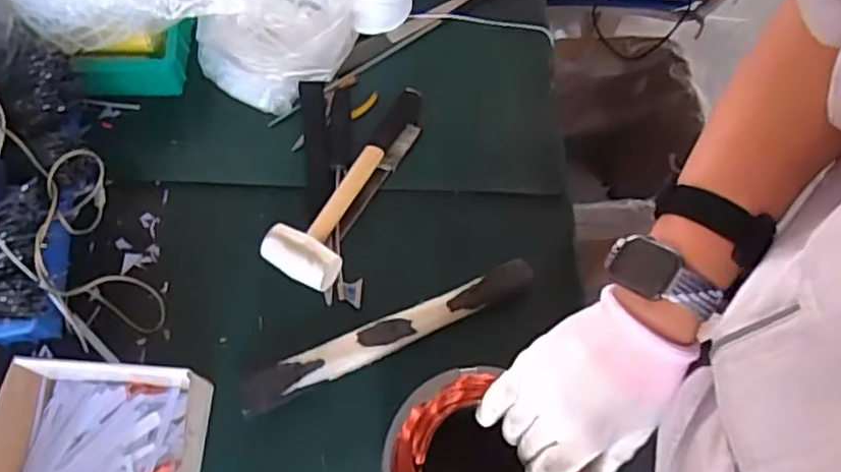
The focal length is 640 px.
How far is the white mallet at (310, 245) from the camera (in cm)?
70.2
